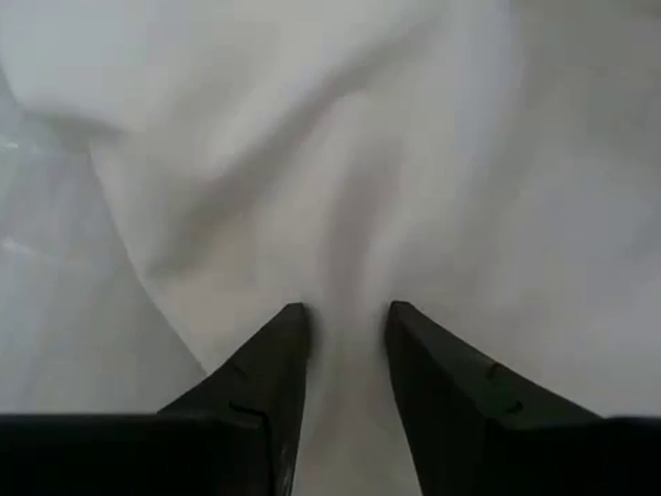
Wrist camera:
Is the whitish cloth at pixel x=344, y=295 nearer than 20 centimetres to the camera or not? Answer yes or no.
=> yes
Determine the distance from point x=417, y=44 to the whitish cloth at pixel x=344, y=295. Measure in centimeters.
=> 6.8
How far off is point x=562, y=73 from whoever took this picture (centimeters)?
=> 11.9
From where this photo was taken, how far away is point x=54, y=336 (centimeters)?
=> 10.4
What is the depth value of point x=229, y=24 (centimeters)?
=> 11.6
